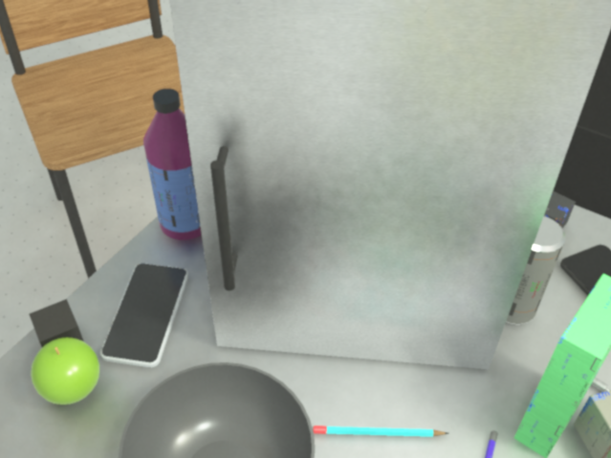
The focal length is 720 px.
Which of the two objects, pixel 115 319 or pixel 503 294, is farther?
pixel 115 319

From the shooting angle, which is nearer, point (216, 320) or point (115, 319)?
point (216, 320)

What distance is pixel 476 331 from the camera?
75.5 cm

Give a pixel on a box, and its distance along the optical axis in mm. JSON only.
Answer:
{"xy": [576, 363], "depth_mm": 628}

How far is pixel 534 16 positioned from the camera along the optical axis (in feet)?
1.624

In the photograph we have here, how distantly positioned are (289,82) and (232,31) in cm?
5.9

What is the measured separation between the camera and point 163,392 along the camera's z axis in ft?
2.361

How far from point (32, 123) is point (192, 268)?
40.22 inches

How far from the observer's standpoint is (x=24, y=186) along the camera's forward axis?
2.242 m

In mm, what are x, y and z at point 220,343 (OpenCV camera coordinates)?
(-96, 130, 816)

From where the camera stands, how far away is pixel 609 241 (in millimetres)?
941

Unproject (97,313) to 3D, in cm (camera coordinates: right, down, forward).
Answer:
(-24.8, 10.0, 85.2)

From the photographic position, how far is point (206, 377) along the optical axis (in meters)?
0.737

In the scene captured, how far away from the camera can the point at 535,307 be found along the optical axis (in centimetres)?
83.0

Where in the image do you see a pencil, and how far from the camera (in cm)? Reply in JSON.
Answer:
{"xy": [376, 431], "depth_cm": 74.6}

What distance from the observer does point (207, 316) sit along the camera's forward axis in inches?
33.50

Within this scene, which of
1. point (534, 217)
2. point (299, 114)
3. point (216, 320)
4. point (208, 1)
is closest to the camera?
point (208, 1)

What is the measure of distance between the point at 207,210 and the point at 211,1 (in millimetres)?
212

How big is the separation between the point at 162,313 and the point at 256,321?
13.3 centimetres
